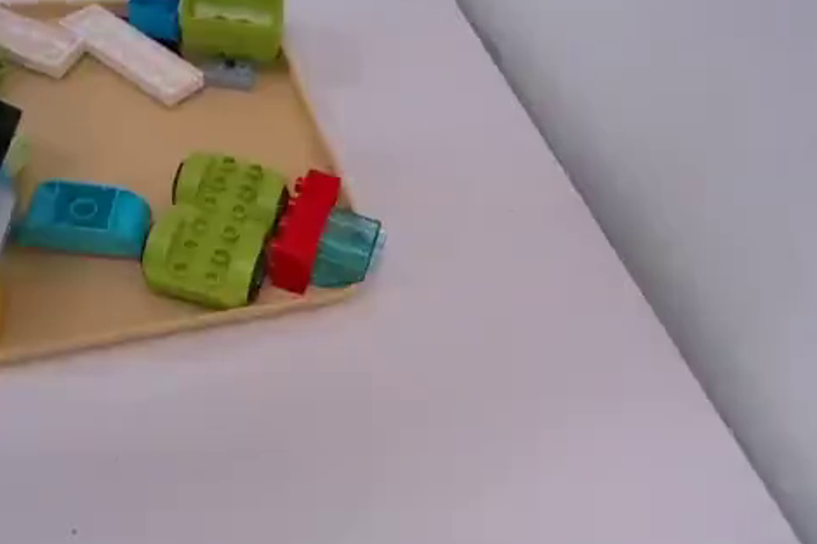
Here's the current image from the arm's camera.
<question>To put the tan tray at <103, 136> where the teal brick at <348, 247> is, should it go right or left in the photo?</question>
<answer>right</answer>
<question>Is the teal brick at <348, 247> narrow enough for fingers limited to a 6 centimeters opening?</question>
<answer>yes</answer>
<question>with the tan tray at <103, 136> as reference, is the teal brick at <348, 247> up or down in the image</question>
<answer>down</answer>
